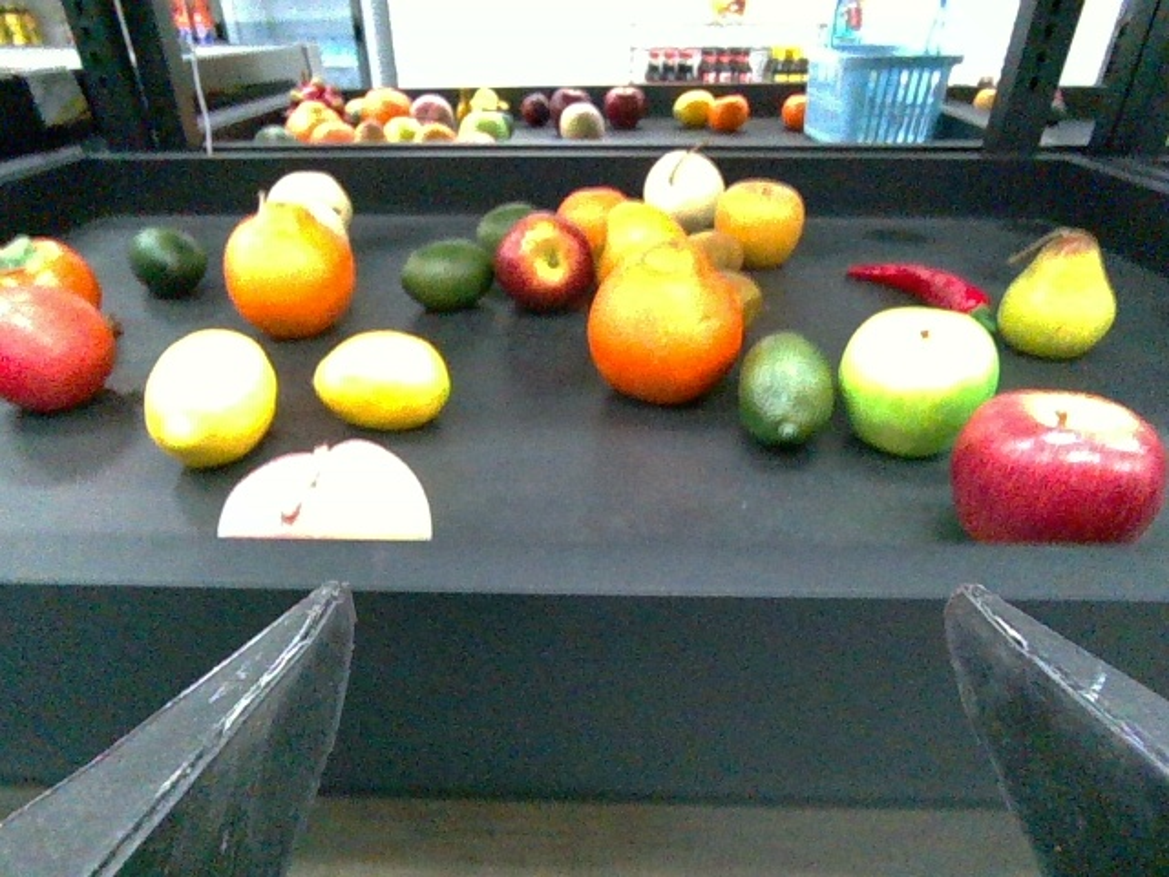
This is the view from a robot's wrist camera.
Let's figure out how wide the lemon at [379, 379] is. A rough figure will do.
approximately 0.08 m
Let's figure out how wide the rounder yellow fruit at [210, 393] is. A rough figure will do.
approximately 0.07 m
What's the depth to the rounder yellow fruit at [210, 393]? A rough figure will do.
approximately 0.39 m
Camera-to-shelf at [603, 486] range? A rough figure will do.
approximately 0.40 m
